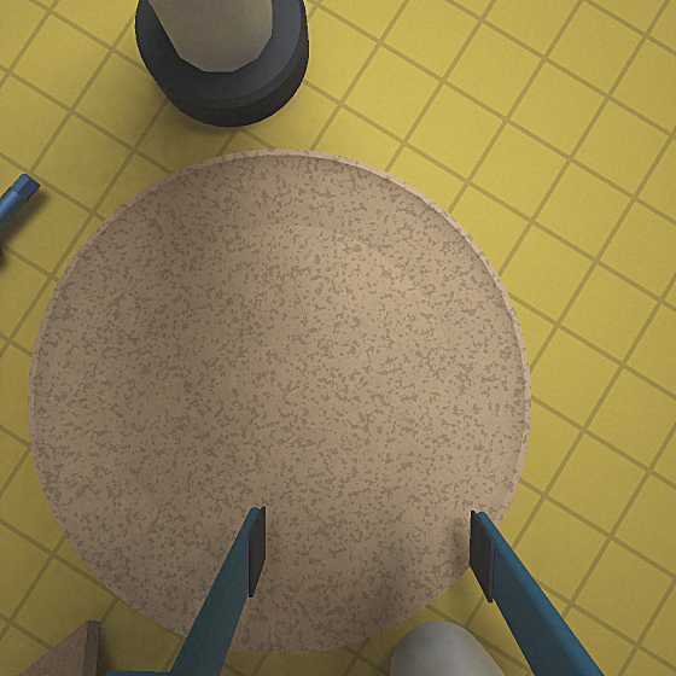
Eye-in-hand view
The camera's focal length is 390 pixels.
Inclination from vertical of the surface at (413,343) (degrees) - 90°
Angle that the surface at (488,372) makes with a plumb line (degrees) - 65°
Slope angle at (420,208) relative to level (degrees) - 42°
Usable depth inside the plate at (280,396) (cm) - 1.7 cm
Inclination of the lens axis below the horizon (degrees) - 88°
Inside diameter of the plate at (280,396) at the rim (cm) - 24.6 cm
